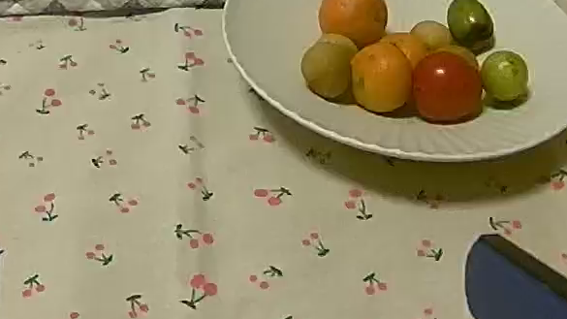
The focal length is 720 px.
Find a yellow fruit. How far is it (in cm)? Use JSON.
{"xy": [383, 77], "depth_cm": 37.0}
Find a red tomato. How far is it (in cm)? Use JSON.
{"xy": [447, 89], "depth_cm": 36.3}
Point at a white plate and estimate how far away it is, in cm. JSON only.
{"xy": [269, 11], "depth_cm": 42.7}
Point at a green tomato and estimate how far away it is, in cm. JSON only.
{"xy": [507, 80], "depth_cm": 36.3}
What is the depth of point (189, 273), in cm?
30.9
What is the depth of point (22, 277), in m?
0.306
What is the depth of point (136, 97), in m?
0.405
